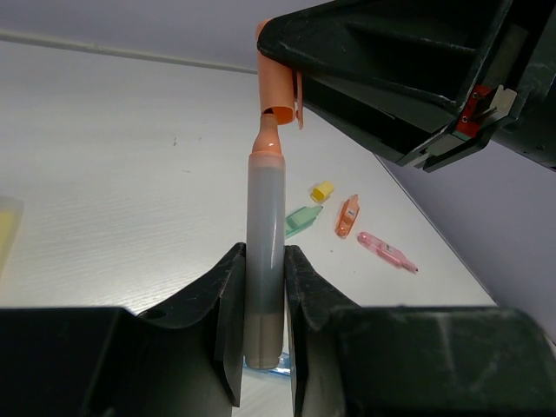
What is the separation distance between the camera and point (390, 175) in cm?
73.5

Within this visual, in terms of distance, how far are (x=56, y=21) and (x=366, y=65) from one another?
0.554 m

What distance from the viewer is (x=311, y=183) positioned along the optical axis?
0.569 m

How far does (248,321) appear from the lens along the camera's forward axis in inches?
3.42

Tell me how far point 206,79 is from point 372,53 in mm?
544

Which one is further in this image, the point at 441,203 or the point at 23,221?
the point at 441,203

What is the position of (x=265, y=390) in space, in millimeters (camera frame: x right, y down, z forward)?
(-14, 167, 319)

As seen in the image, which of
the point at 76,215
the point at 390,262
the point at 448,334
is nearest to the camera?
the point at 448,334

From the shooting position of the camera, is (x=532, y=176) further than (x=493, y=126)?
Yes

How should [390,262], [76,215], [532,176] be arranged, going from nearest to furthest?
[76,215] < [390,262] < [532,176]

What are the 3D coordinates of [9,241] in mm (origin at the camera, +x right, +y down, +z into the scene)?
(-233, 25, 289)

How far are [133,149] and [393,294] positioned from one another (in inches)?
16.12

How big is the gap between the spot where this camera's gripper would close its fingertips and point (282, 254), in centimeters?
2.4

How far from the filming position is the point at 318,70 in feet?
0.423

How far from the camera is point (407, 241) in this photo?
60.4cm

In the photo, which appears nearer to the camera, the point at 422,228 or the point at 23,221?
the point at 23,221

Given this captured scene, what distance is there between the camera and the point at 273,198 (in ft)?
0.412

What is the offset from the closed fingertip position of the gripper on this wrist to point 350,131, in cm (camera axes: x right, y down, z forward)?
(4.0, -5.6, 1.6)

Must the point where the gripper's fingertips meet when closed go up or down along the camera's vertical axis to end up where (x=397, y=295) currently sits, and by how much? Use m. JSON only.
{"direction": "down", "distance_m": 0.106}

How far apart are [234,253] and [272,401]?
248mm

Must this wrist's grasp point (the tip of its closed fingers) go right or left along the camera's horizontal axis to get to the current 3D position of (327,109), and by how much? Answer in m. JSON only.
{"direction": "right", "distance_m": 0.028}

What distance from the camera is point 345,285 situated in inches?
18.15

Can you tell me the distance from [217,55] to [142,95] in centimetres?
24.2

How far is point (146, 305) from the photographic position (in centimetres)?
31.7

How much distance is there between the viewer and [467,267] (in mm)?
660

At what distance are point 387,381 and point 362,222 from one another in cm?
55.7

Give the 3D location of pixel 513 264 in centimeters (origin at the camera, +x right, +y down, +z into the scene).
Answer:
(45.0, 9.9, 64.9)
